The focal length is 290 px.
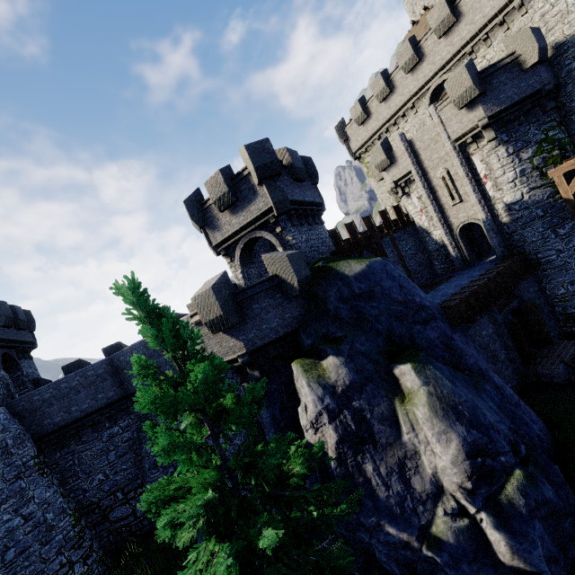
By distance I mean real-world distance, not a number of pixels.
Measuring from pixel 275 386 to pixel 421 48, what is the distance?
26.7m

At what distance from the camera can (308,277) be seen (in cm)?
1305

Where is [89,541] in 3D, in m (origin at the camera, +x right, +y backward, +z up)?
(-10.62, -15.41, -13.61)

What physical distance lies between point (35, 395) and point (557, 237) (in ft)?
105

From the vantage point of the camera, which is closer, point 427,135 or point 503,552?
point 503,552

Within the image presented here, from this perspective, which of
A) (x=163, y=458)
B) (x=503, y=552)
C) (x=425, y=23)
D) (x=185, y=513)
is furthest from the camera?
(x=425, y=23)

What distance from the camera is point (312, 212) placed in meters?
17.7

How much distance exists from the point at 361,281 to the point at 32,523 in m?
19.5

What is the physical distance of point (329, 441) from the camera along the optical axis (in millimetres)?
10016

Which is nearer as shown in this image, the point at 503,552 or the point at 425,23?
the point at 503,552

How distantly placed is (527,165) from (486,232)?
428 centimetres

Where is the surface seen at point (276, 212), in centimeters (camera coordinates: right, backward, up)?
(-57, -1457, 380)

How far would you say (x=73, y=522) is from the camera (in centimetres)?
1498

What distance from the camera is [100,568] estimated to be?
15.1 meters

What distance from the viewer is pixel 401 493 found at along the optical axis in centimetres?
907

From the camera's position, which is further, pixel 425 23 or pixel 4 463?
pixel 425 23

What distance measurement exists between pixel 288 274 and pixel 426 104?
837 inches

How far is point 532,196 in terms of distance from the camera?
1731cm

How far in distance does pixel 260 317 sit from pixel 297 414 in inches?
170

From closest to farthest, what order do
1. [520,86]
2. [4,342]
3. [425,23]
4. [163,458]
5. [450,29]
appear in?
[163,458]
[520,86]
[4,342]
[450,29]
[425,23]

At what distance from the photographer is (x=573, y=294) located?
17.3 meters

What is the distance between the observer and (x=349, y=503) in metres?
8.28

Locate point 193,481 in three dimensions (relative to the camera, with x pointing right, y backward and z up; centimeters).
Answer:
(-229, -702, -473)
